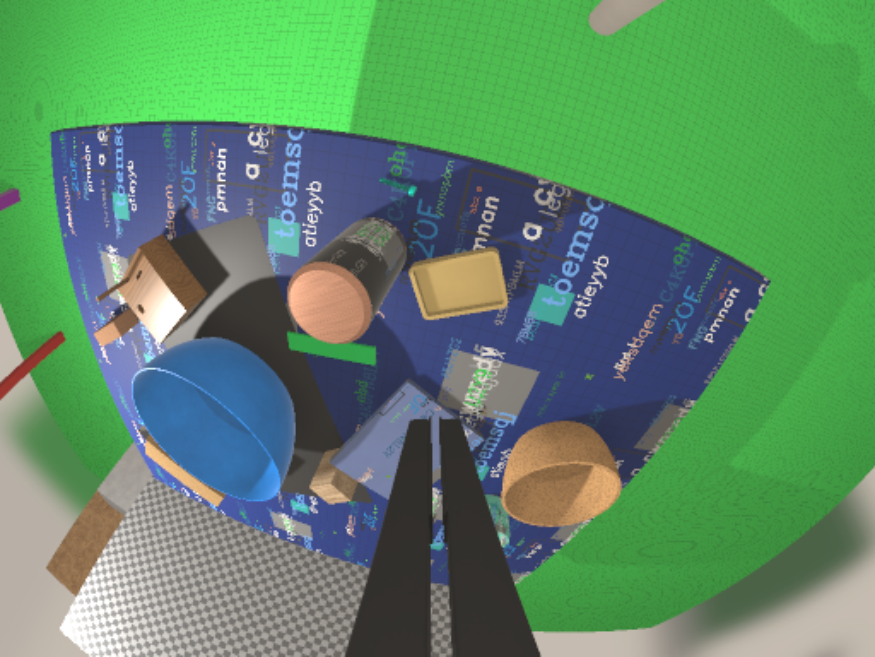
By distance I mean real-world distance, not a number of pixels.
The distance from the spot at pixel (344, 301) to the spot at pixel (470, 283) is 0.15 metres.
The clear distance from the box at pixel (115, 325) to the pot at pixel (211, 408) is 0.09 metres.
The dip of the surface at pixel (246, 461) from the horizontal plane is 74°.
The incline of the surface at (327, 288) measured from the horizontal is 0°.
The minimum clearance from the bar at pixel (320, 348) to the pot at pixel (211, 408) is 0.05 metres.
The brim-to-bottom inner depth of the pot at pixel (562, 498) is 0.07 metres.
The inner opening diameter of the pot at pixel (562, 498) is 0.14 metres.
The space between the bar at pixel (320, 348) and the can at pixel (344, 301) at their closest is 0.08 metres.
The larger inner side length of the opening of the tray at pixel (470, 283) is 0.08 metres.
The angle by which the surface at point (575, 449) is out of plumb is 4°.
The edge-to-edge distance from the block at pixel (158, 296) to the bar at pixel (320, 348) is 0.13 metres.
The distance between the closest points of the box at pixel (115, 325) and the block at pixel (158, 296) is 0.07 metres.
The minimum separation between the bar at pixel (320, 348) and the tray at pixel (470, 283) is 0.08 metres.
